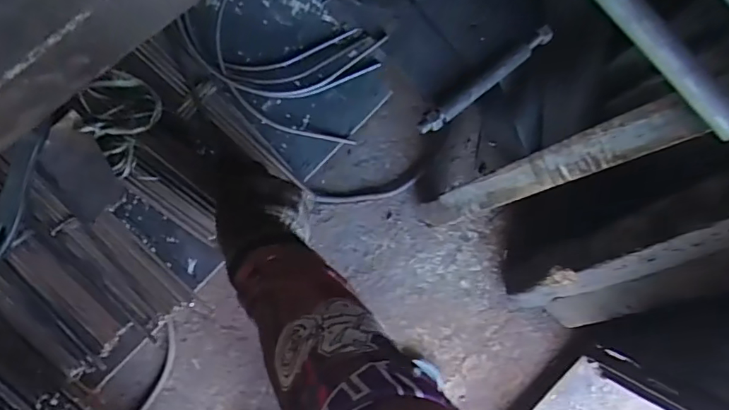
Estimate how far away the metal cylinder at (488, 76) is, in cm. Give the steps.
Edge pixels: (419, 131), (552, 32)
Physical size ~ 20.4 cm
Apparent size = sqrt((552 - 419)**2 + (131 - 32)**2) = 166 px
Focal length ~ 530 px
Distance from the camera = focal length * physical size / apparent size = 530 * 20.4 / 166 = 65.1 cm
